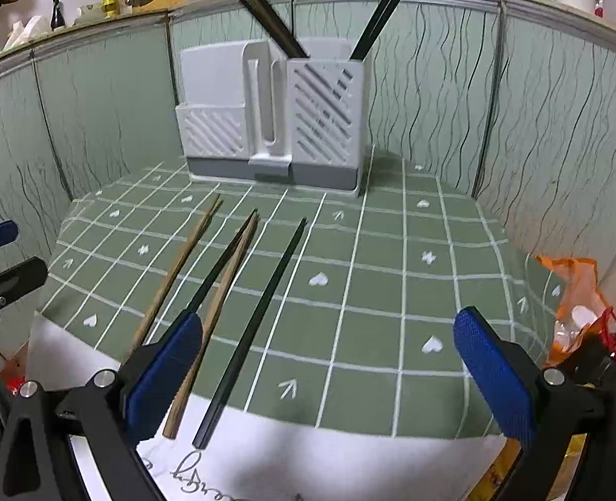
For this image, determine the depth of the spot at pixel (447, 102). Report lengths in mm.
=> ~537 mm
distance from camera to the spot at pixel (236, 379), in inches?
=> ~8.1 in
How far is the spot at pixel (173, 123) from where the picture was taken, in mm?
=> ~914 mm
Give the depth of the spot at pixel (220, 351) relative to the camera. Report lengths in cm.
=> ~22.1 cm
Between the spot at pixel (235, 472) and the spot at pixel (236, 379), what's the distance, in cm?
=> ~6.9 cm
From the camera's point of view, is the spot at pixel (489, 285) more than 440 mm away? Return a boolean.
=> false
